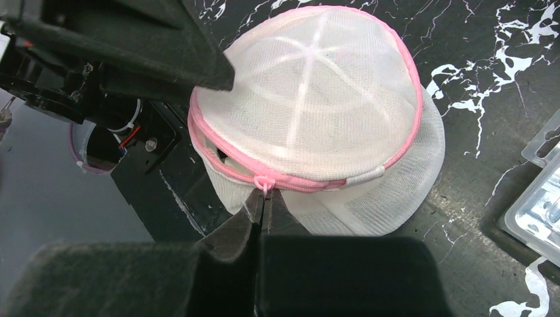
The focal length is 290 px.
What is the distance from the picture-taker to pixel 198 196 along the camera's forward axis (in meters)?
0.33

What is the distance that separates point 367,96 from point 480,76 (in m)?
0.15

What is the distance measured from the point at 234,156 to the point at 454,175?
0.619 ft

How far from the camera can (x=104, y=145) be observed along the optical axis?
41.7 cm

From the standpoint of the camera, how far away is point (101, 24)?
0.389 ft

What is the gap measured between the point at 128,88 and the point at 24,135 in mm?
474

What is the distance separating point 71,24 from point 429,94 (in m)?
0.27

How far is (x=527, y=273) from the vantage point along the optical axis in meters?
0.20

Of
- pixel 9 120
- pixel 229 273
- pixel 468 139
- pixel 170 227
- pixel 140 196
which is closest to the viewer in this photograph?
pixel 229 273

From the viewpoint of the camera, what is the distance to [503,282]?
0.21m

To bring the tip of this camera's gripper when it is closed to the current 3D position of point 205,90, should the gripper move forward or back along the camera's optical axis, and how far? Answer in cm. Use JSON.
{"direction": "forward", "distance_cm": 1.9}

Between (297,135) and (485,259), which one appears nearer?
(297,135)

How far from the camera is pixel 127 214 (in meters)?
0.36

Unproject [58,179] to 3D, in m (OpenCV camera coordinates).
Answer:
(-0.345, 0.028, 0.440)

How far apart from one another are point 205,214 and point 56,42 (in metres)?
0.24

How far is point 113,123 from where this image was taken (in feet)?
1.21

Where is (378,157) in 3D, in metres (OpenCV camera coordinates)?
(0.055, -0.002, 0.162)

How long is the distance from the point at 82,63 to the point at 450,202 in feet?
1.23

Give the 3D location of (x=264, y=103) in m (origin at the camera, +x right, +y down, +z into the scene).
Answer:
(-0.009, -0.033, 0.162)

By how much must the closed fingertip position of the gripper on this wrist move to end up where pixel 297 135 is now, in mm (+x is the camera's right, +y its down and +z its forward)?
(17, -32, 7)

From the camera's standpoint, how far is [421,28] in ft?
0.92

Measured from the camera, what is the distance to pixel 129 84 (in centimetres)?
19.9

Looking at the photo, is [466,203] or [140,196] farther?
[140,196]

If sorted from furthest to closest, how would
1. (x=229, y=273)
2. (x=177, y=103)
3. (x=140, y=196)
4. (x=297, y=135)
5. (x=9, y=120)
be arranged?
(x=9, y=120) → (x=140, y=196) → (x=177, y=103) → (x=297, y=135) → (x=229, y=273)

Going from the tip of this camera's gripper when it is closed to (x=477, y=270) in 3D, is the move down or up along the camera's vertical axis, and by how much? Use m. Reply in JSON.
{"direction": "down", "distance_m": 0.065}

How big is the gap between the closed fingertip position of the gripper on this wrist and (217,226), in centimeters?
18.1

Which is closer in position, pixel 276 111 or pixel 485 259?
pixel 276 111
